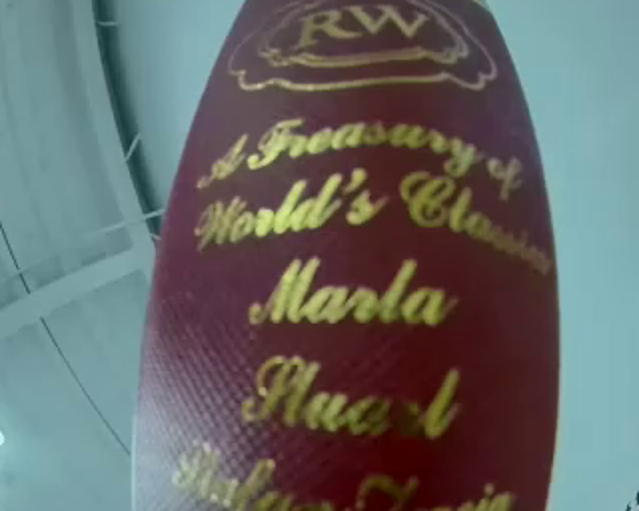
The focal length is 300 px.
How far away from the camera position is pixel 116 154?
4.754 feet

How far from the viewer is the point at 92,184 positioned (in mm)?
1465

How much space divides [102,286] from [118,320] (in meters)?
0.208

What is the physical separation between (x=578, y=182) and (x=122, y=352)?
2.051 m

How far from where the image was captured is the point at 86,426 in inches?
49.50

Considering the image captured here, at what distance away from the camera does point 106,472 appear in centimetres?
126.6

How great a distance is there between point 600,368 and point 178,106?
5.981 ft

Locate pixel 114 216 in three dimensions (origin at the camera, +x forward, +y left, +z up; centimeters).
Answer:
(153.6, 109.3, 26.6)

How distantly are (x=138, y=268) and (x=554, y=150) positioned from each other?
1.742 metres

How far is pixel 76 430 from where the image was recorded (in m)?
1.212

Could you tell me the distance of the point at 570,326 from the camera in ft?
1.983

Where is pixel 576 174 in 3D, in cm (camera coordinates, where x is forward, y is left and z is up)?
(54.4, -52.9, 21.0)

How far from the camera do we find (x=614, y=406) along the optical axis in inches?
20.70

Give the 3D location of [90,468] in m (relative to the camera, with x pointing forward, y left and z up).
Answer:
(1.206, 1.361, -1.090)

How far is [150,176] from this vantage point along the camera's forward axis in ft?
5.392

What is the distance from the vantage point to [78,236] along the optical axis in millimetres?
1397

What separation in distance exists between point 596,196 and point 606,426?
62.1 cm

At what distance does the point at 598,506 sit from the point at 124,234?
2427 mm
